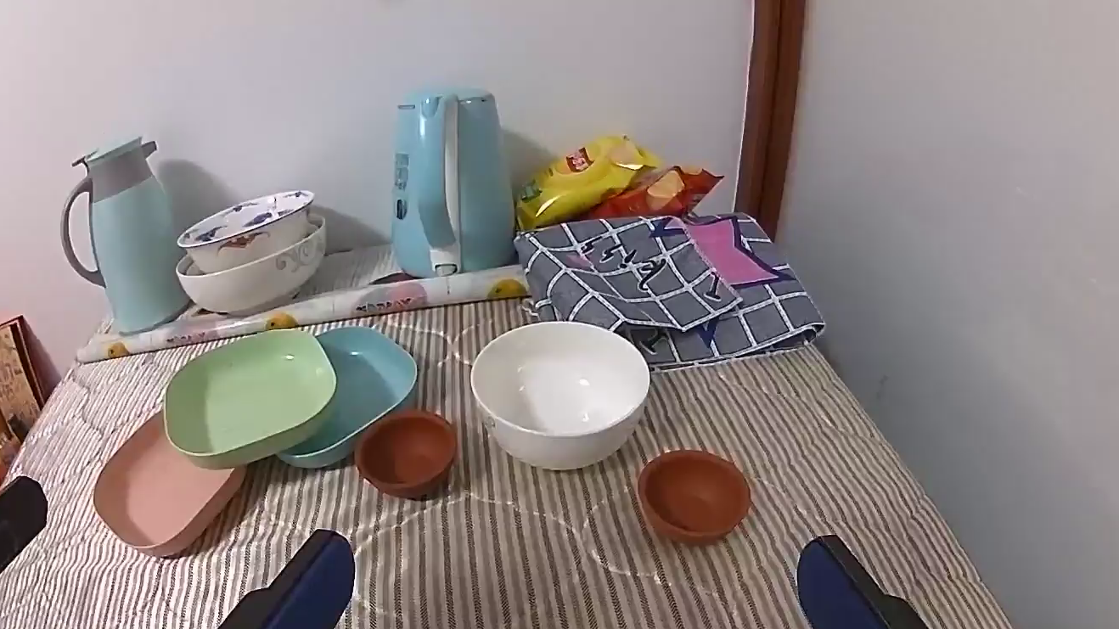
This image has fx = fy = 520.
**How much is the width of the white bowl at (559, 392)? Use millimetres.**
117 mm

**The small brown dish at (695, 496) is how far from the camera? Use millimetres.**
339 mm

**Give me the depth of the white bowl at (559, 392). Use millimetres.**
397 mm

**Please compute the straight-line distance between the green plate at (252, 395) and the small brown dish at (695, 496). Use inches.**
13.9 in

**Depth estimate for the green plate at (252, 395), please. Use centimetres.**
36.8 cm

